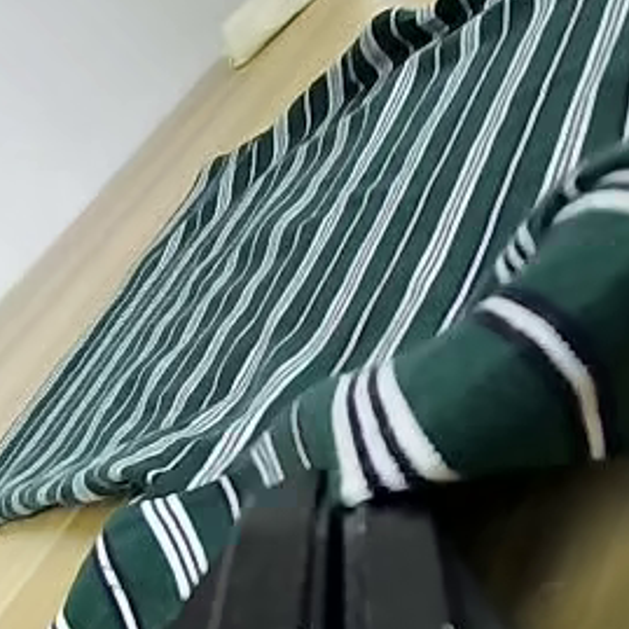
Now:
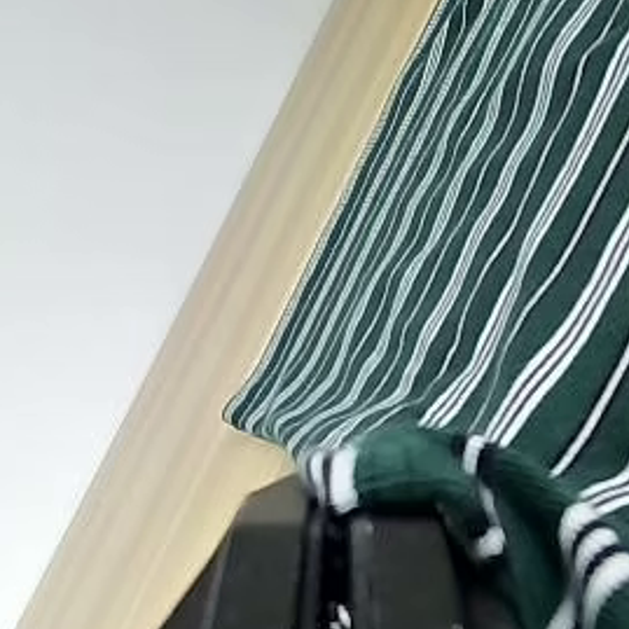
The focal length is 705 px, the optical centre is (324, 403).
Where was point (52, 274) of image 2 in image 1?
out of view
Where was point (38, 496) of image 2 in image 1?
out of view
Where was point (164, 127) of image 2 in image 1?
out of view
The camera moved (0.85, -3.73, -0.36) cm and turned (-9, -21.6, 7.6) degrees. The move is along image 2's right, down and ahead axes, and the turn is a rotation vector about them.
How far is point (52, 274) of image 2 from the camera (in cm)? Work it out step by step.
Match in image 1: out of view, so can't triangulate
Depth ≈ 63.1 cm
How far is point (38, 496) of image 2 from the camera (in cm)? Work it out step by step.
Match in image 1: out of view, so can't triangulate
Depth ≈ 64.1 cm
